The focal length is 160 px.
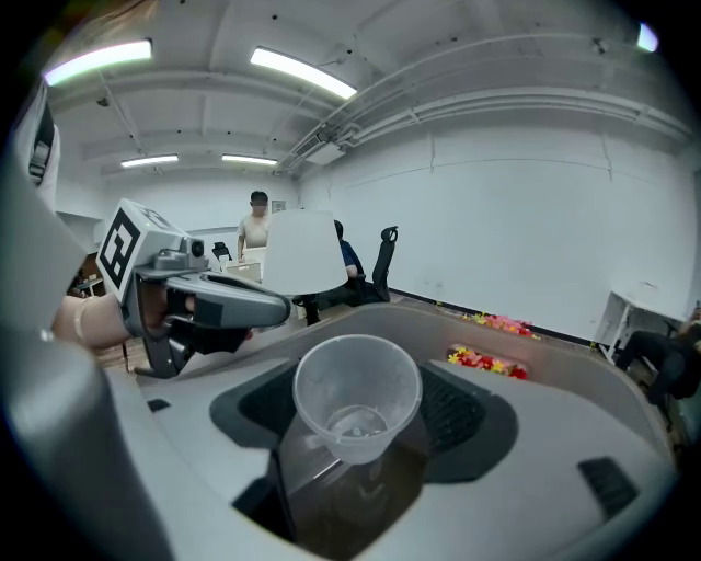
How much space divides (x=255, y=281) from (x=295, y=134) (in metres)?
3.714

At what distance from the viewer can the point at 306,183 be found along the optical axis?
4471 mm

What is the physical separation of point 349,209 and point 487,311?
3163 mm

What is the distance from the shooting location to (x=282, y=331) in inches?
20.40

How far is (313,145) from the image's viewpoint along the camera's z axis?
2.640 m

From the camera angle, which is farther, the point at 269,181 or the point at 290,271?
the point at 269,181

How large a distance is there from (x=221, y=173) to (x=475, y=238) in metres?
5.771

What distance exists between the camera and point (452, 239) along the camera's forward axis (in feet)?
6.990

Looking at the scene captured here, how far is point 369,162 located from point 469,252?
2451 millimetres

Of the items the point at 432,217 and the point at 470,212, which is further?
the point at 432,217

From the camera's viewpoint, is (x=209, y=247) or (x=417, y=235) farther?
(x=209, y=247)

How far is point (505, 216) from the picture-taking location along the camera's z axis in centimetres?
157.8

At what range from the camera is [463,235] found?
2.013 m

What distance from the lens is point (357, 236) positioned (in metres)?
3.396

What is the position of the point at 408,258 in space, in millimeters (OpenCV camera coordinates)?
(835, -379, 2700)

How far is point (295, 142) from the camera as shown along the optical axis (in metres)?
3.150

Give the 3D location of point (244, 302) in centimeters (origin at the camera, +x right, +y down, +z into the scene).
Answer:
(-9.0, 1.8, 11.6)

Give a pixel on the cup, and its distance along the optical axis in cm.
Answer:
[357,395], 8.1 cm
